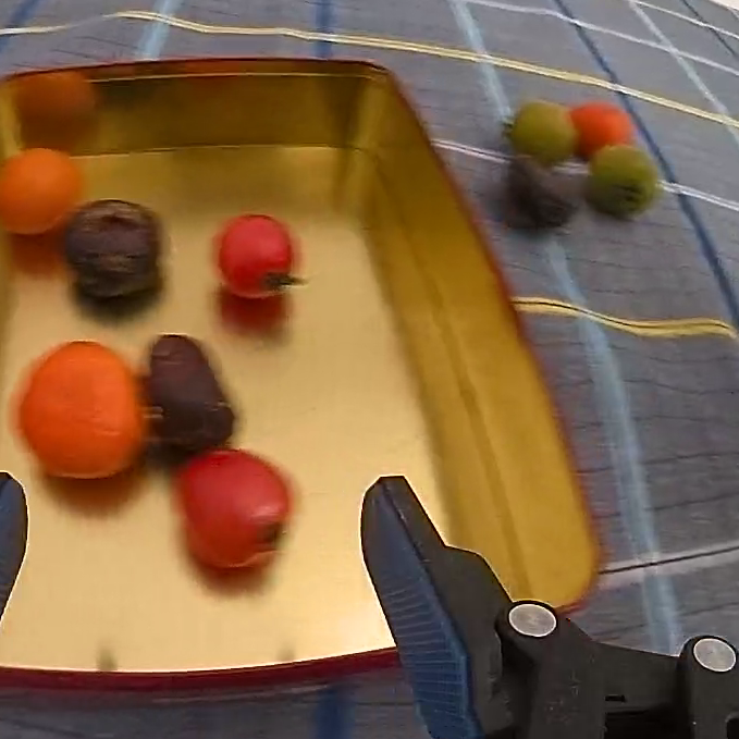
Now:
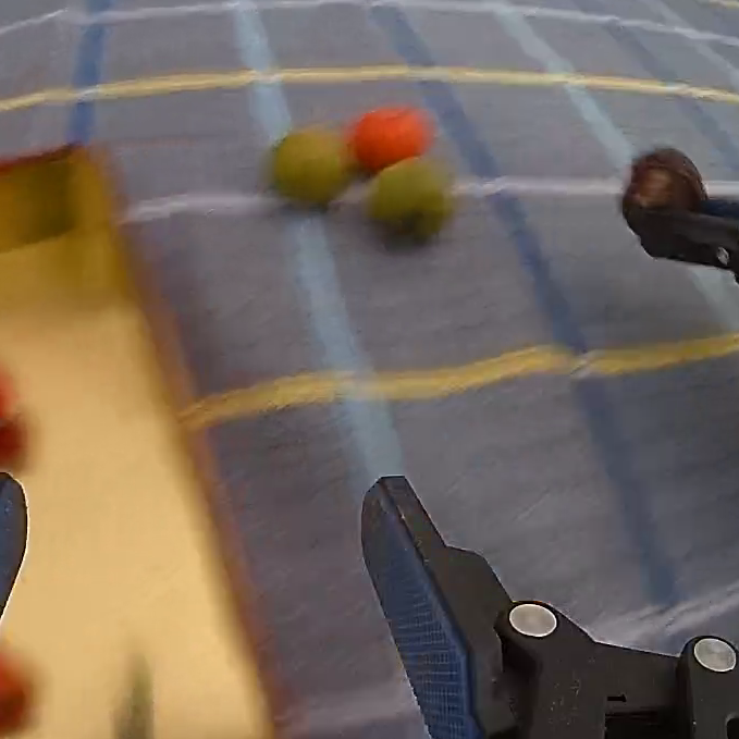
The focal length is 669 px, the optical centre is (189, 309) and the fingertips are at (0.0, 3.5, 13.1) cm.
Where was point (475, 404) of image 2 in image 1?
[670, 350]
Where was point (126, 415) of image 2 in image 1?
[389, 303]
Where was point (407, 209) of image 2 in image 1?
[625, 184]
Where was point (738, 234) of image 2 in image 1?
out of view
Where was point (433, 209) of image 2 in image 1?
[645, 189]
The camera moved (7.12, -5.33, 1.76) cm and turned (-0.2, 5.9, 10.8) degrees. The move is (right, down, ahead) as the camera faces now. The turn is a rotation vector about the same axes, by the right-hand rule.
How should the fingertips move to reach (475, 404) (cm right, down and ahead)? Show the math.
Same point in image 1: (670, 350)
Lens distortion: too large to triangulate
Depth ~ 22.7 cm
Right of the camera ~ 10.4 cm
Down from the camera ~ 3.5 cm
From the fingertips = (right, down, depth) - fingertips = (10.4, 3.5, 22.7) - (0.0, 3.5, 13.1) = (10.4, 0.0, 9.6) cm
Between the fingers? no
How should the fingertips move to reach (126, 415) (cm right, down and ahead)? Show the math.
Same point in image 1: (389, 303)
Lens distortion: small
Without the rotation = (389, 303) rotated by (0.2, -5.9, -10.8) degrees = (312, 271)
Shift in x = 312 - 126 = 186 px
Pixels from centre = 312 - 189 = 123 px
Depth = (focal length * move right - pixels from centre * move ahead) / shift = (669 * 7.12 - 123 * 1.76) / 186 = (4763.28 - 216.48) / 186 = 4546.8 / 186 = 24.4 cm
Right of the camera = (x - centre x) * depth / focal length = (126 - 189) * 24.4 / 669 = -2.3 cm
Down from the camera = (y - centre y) * depth / focal length = (415 - 309) * 24.4 / 669 = 3.9 cm
From the fingertips = (right, down, depth) - fingertips = (-2.3, 3.9, 24.4) - (0.0, 3.5, 13.1) = (-2.3, 0.4, 11.3) cm
Between the fingers? no
